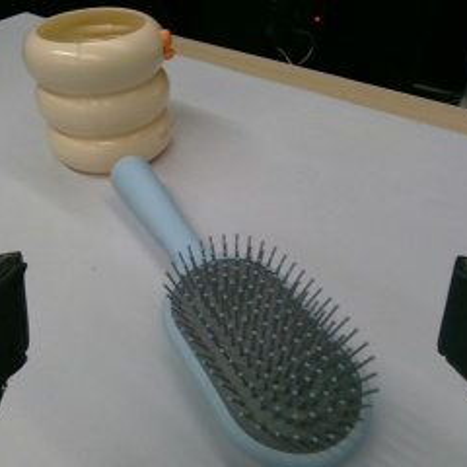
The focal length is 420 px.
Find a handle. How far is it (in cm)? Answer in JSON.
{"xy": [135, 179], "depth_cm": 28.4}
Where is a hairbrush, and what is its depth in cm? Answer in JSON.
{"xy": [261, 337], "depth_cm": 19.3}
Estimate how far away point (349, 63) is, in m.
1.54
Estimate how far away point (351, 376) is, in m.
0.18
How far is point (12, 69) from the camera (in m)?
0.51
